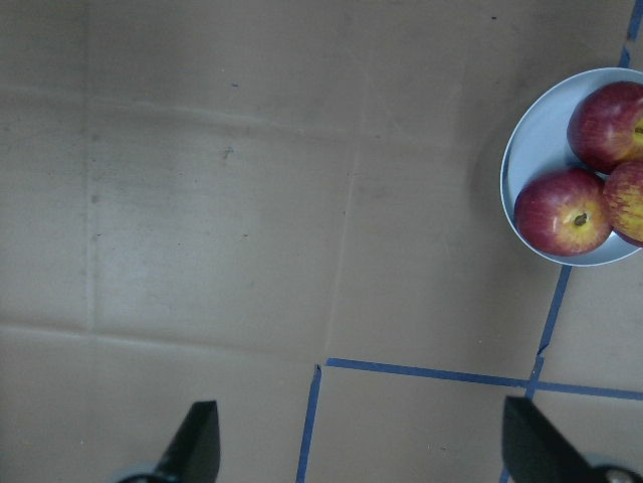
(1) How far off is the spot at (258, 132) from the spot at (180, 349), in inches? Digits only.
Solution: 9.6
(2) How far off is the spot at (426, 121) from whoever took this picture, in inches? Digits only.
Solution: 17.1
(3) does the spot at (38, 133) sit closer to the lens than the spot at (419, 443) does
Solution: Yes.
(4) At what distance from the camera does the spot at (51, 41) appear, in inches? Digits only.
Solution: 16.1
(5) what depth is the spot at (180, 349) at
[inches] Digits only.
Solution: 19.4
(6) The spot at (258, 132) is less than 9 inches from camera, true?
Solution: No.
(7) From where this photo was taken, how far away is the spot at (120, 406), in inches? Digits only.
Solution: 20.1
